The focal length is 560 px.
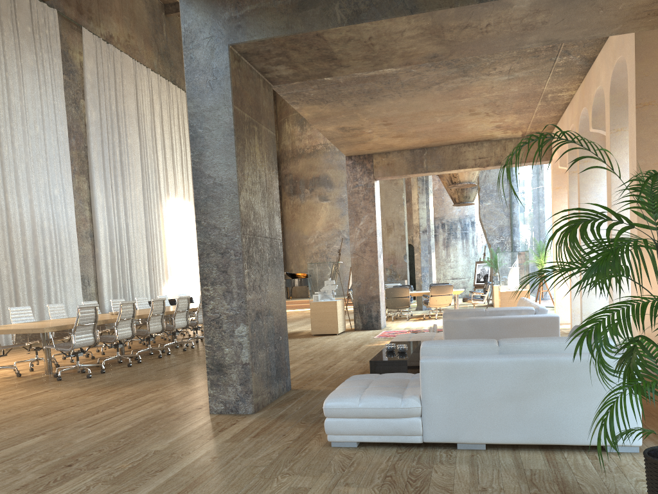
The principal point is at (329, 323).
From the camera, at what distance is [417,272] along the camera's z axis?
1841 cm

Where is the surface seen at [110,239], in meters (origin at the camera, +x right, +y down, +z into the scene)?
(-6.55, -2.51, 16.91)

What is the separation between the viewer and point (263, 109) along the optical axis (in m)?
5.70

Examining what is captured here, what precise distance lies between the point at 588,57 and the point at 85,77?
45.8 ft

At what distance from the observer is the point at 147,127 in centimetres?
1909

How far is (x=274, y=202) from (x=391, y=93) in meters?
3.53

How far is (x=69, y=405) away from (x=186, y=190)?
16837mm

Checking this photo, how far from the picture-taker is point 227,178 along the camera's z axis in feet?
16.5

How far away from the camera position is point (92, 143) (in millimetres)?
16240

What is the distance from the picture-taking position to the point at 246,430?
4.60 m

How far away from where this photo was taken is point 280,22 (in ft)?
15.7

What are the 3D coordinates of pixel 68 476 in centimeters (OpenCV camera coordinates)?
(-171, 100, 370)

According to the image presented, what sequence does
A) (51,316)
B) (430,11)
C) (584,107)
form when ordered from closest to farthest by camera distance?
(430,11) < (584,107) < (51,316)

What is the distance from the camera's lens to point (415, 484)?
3.22 metres

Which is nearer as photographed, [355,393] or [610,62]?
[355,393]

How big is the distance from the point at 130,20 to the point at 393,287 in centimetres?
1288

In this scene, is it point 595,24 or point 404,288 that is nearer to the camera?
point 595,24

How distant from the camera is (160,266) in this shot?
19.6m

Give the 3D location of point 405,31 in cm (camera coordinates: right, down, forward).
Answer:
(65, -249, 482)

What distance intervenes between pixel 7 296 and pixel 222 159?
408 inches

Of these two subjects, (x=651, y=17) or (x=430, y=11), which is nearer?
(x=430, y=11)

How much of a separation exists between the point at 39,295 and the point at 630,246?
1421cm

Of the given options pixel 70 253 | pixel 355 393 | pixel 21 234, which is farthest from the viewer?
pixel 70 253
